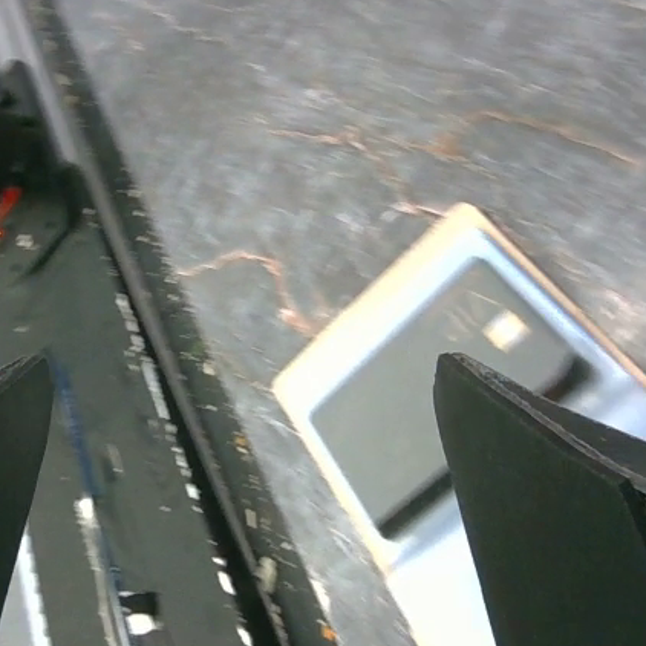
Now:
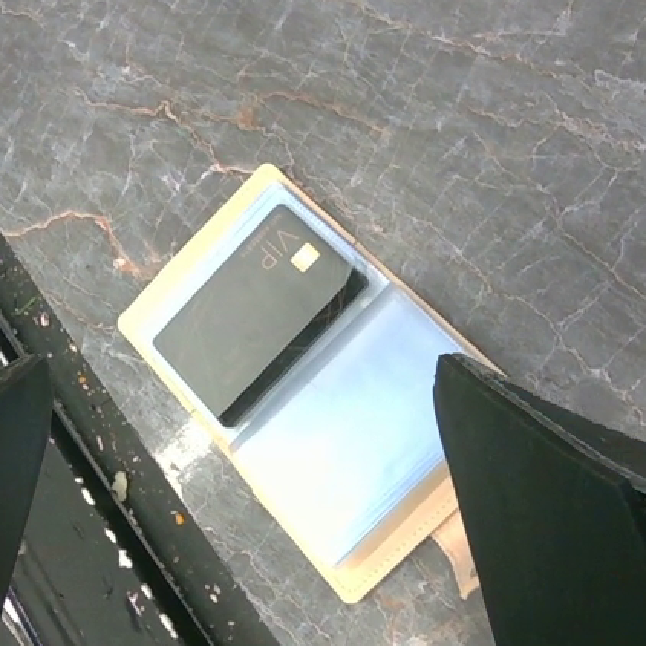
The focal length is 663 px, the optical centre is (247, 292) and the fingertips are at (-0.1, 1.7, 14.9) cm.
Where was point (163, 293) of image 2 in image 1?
[326, 356]
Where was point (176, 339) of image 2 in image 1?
[336, 415]
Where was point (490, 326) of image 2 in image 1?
out of view
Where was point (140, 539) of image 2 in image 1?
out of view
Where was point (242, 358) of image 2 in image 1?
[411, 454]
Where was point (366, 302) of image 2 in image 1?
[589, 402]
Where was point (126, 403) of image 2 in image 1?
[275, 481]
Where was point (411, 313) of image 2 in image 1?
out of view
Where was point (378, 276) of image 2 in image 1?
[611, 366]
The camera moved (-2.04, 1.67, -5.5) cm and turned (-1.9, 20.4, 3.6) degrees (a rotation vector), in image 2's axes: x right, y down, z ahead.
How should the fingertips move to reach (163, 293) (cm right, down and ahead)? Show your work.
In image 1: (326, 356)
Lens distortion: small
Without the rotation = (326, 356) rotated by (1.9, -20.4, -3.6) degrees = (90, 337)
Disparity in x = 90 − 163 = -73 px
Pixels from centre = 90 − 247 = -157 px
Depth = (focal length × move right − pixels from centre × move ahead) ÷ disparity = (663 × (-2.04) − (-157) × (-5.5)) ÷ (-73) = (-1352.52 − 863.5) ÷ (-73) = -2216.02 ÷ (-73) = 30.4 cm
Right of the camera = (x − centre x) × depth ÷ focal length = (163 − 247) × 30.4 ÷ 663 = -3.9 cm
Down from the camera = (y − centre y) × depth ÷ focal length = (293 − 292) × 30.4 ÷ 663 = 0.0 cm
Offset = (right, down, depth) − fingertips = (-3.9, 0.0, 30.4) − (-0.1, 1.7, 14.9) = (-3.8, -1.7, 15.5) cm
Would the fingertips close on that exact spot? no
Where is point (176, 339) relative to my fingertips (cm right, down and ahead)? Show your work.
In image 1: (336, 415)
Lens distortion: small
Without the rotation = (336, 415) rotated by (1.9, -20.4, -3.6) degrees = (104, 395)
Disparity in x = 104 − 176 = -72 px
Pixels from centre = 104 − 247 = -143 px
Depth = (focal length × move right − pixels from centre × move ahead) ÷ disparity = (663 × (-2.04) − (-143) × (-5.5)) ÷ (-72) = (-1352.52 − 786.5) ÷ (-72) = -2139.02 ÷ (-72) = 29.7 cm
Right of the camera = (x − centre x) × depth ÷ focal length = (176 − 247) × 29.7 ÷ 663 = -3.2 cm
Down from the camera = (y − centre y) × depth ÷ focal length = (339 − 292) × 29.7 ÷ 663 = 2.1 cm
Offset = (right, down, depth) − fingertips = (-3.2, 2.1, 29.7) − (-0.1, 1.7, 14.9) = (-3.1, 0.4, 14.8) cm
Would the fingertips close on that exact spot? no
